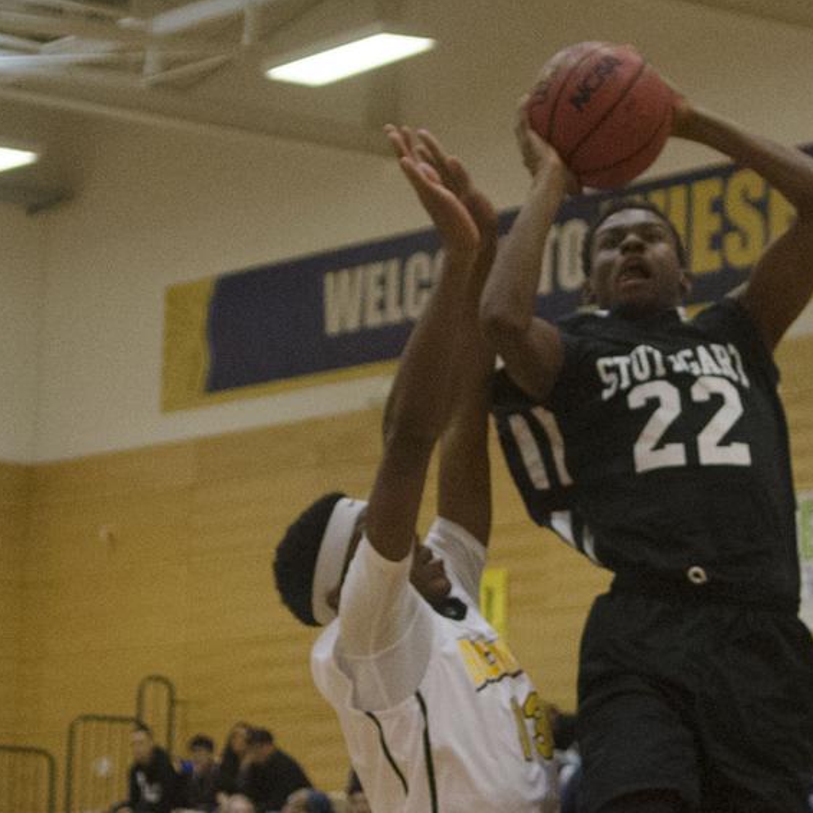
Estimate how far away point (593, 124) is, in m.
4.508
